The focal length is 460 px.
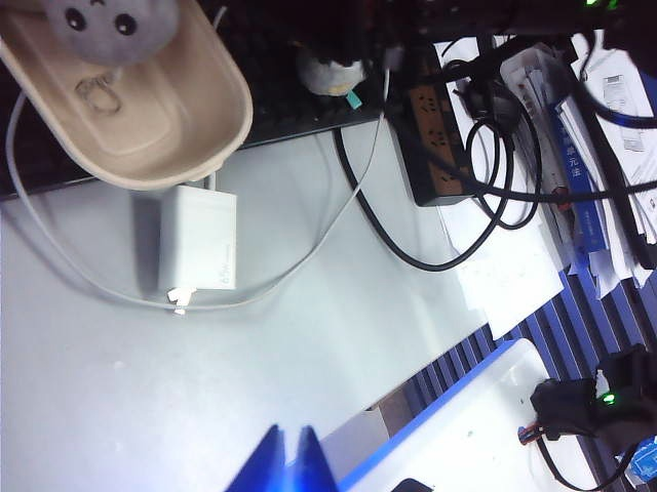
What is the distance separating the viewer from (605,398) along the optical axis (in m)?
0.466

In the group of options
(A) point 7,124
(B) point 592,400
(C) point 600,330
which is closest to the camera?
(A) point 7,124

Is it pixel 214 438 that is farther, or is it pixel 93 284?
pixel 214 438

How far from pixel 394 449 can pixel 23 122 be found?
1.191 ft

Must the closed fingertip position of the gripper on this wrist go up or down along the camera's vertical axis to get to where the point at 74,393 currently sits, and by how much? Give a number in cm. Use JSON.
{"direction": "down", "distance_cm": 4.5}

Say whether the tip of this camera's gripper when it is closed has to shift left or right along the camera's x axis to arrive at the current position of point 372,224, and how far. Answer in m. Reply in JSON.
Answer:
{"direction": "right", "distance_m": 0.044}

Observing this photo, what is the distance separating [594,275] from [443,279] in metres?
0.333

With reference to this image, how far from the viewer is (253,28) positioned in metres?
0.376

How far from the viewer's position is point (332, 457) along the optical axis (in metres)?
0.365

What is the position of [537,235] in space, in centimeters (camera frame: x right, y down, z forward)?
(29.4, -1.8, 68.8)

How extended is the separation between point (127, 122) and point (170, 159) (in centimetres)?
3.3

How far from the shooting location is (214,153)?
28.6 centimetres

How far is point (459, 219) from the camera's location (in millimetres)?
565

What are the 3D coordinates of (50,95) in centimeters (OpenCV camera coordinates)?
(-15.8, -8.4, 25.8)

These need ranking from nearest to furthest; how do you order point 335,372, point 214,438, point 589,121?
point 214,438, point 335,372, point 589,121

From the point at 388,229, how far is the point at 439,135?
0.134 m

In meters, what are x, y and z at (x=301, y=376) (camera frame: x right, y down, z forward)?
(-0.028, 0.102, 0.366)

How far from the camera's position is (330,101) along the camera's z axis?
0.418 m

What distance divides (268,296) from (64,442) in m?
0.161

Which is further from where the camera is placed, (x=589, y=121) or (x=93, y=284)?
(x=589, y=121)

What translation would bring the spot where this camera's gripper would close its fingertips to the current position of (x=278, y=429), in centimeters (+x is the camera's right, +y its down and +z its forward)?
(-3.4, 9.6, 24.7)

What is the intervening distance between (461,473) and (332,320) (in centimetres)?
20.2

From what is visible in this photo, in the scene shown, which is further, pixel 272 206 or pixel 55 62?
pixel 272 206

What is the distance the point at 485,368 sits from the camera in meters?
0.525

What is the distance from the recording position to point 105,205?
305 mm

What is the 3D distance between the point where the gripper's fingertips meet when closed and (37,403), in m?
0.227

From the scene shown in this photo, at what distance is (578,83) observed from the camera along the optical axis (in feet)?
2.179
